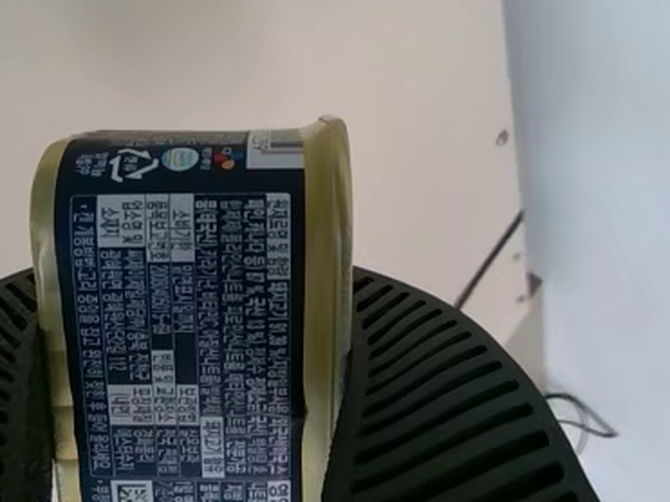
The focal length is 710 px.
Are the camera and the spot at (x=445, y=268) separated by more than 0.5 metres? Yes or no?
Yes.
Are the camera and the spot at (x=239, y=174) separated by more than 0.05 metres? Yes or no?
Yes.
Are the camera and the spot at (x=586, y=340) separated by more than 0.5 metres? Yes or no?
Yes.
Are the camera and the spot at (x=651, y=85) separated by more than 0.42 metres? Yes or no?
Yes.
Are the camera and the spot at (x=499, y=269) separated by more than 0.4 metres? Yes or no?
Yes.
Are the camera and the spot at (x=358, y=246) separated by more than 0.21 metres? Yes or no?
Yes.
